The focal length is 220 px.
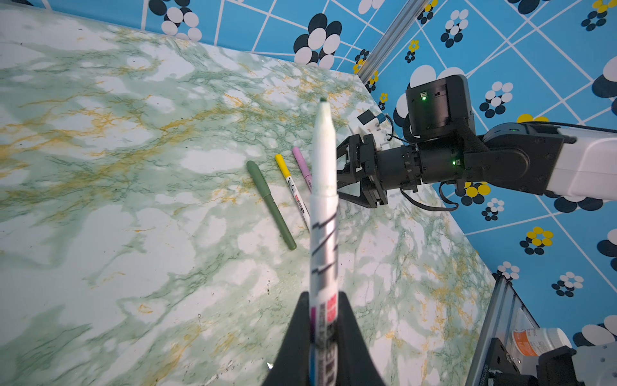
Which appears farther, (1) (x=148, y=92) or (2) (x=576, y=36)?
(2) (x=576, y=36)

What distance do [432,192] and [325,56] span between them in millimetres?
482

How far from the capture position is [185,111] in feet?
1.048

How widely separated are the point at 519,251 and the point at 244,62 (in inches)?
31.33

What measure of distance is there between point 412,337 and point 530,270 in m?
0.448

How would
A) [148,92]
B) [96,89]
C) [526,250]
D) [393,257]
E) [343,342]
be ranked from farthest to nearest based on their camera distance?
1. [526,250]
2. [393,257]
3. [148,92]
4. [96,89]
5. [343,342]

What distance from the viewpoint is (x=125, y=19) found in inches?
13.94

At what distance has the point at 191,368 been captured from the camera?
19.5 centimetres

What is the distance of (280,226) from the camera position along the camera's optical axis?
30.1 cm

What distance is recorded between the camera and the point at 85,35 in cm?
29.3

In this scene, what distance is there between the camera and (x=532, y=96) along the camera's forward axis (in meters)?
0.506

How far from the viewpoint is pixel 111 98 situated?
0.272m

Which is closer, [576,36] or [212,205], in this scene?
[212,205]

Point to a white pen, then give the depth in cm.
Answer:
(323, 200), 7.0 cm

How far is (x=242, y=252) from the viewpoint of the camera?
10.46 inches

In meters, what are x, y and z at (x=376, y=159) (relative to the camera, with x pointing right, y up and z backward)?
(0.078, 0.025, -0.308)

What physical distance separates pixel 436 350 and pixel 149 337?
1.290 ft

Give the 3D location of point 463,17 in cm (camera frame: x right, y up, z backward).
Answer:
(37.7, 40.1, -57.7)
